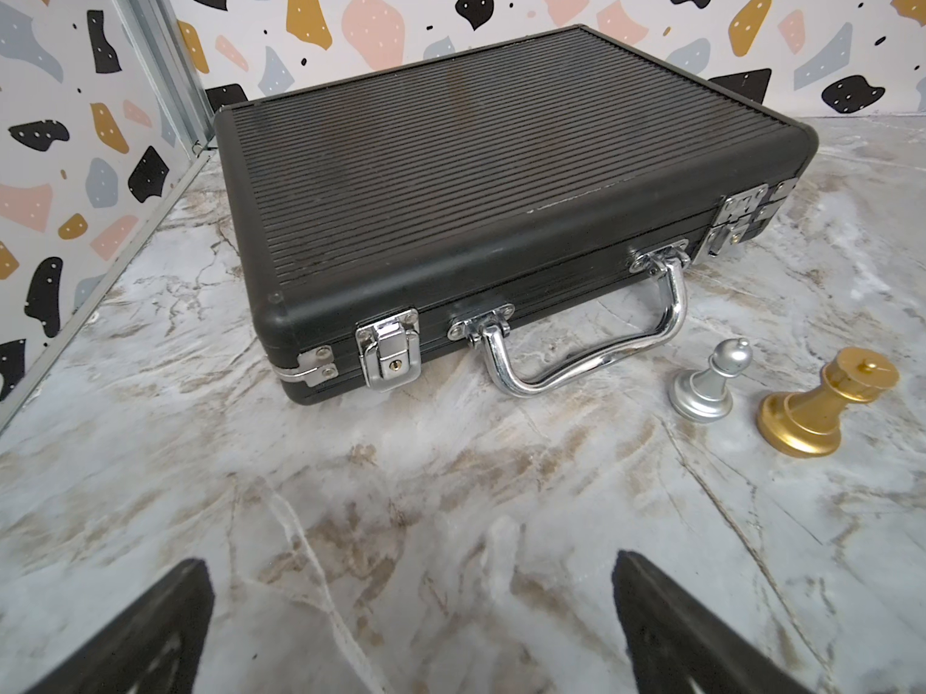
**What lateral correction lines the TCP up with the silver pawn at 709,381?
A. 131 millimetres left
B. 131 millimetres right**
B

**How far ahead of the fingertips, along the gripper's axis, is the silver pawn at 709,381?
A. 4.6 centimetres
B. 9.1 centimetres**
B

